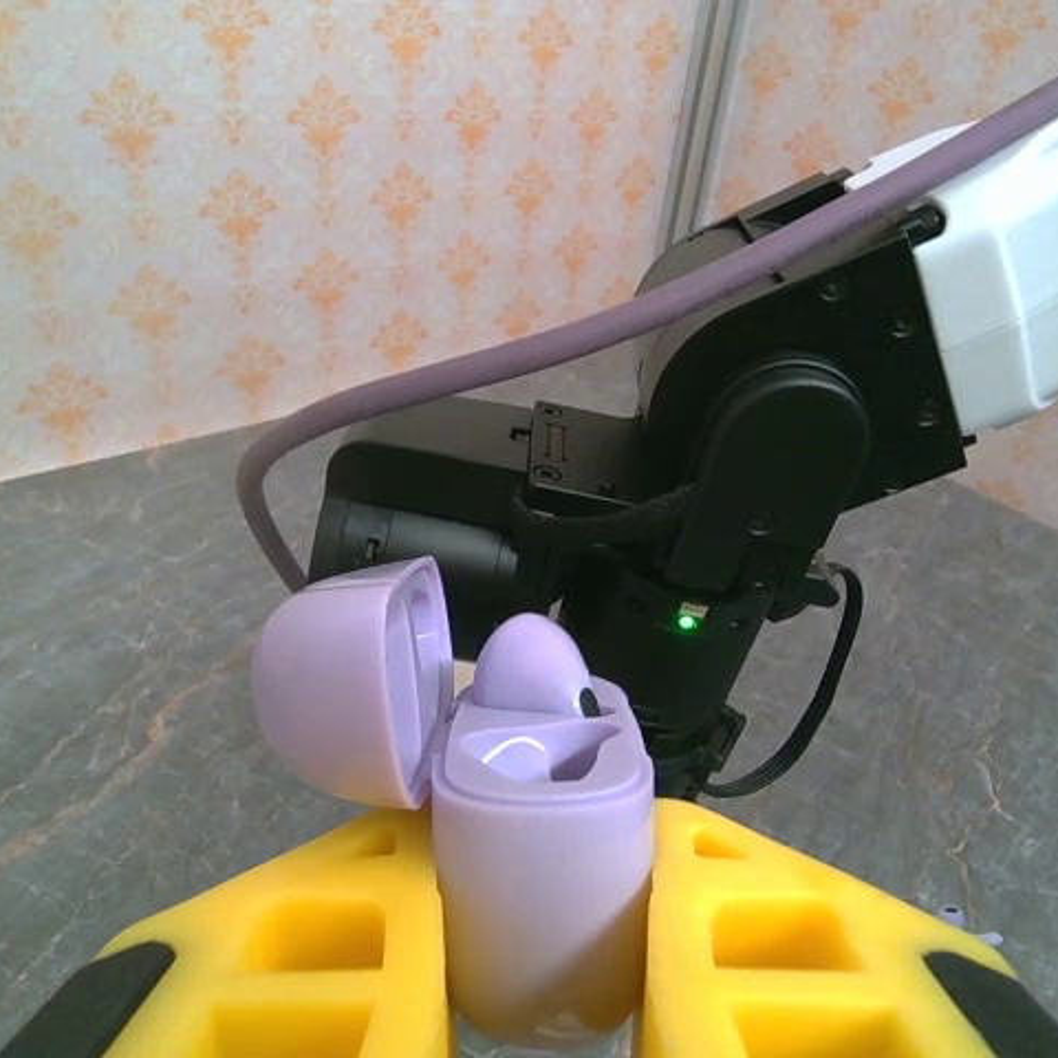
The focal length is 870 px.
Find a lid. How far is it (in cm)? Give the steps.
Pixel: (351, 666)
Opposite edges: (352, 574), (352, 799)
Size in the image = 799 - 574 = 225 px
Real size ~ 2.0 cm
Depth = focal length * real size / size in the image = 870 * 2.0 / 225 = 7.7 cm
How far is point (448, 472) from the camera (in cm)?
21.4
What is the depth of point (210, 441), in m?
0.663
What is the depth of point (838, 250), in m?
0.174
